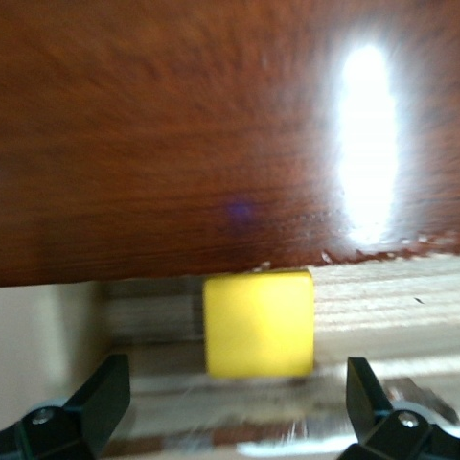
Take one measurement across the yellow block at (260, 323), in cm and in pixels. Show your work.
Physical size ~ 5.1 cm
Edge pixels: (203, 326), (314, 322)
Size in pixels = sqrt((314 - 203)**2 + (326 - 322)**2) = 111 px
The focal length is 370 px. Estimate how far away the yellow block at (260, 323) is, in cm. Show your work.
Depth = focal length * physical size / size in pixels = 370 * 5.1 / 111 = 17.0 cm
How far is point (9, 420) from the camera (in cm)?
16.4
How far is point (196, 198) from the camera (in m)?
0.121
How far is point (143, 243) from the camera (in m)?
0.122
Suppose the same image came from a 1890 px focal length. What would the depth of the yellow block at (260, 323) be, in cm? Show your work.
Depth = focal length * physical size / size in pixels = 1890 * 5.1 / 111 = 86.8 cm
